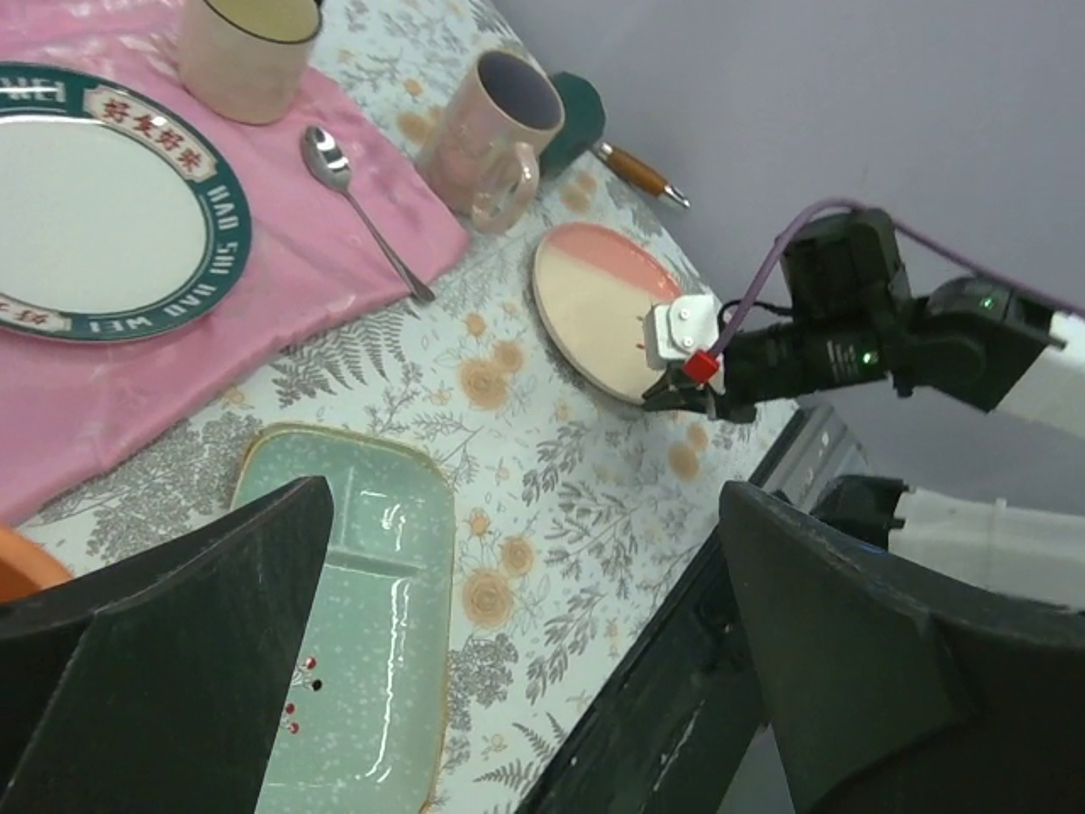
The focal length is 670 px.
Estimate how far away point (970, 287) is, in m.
0.414
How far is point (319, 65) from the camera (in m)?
0.587
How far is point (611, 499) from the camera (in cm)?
56.8
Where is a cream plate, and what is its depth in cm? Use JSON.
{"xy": [126, 228], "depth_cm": 42.2}
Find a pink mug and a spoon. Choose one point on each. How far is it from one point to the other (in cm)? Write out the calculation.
Pink mug: pixel (502, 117), depth: about 51.2 cm
Spoon: pixel (322, 153), depth: about 52.4 cm
Difference in the image plane: about 14.5 cm
Depth difference = 52.4 - 51.2 = 1.2 cm
Total distance = sqrt(difference in the image plane^2 + depth difference^2) = sqrt(14.5^2 + 1.2^2) = 14.5 cm
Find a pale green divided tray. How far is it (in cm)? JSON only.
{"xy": [360, 738], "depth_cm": 35.7}
